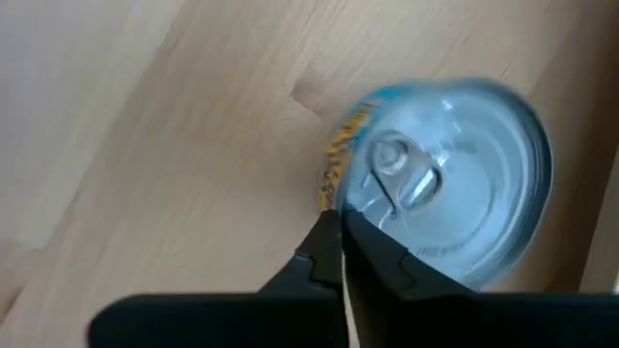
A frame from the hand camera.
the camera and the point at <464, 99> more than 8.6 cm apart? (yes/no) Yes
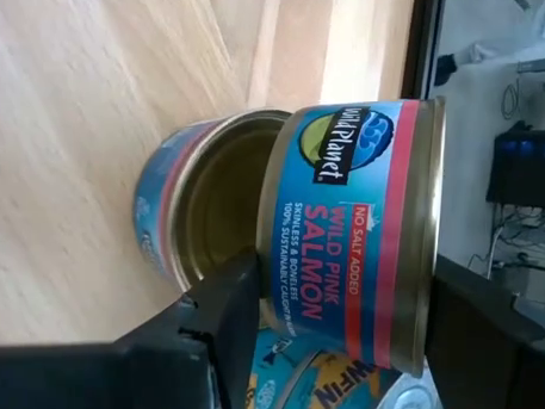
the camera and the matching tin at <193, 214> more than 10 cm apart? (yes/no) Yes
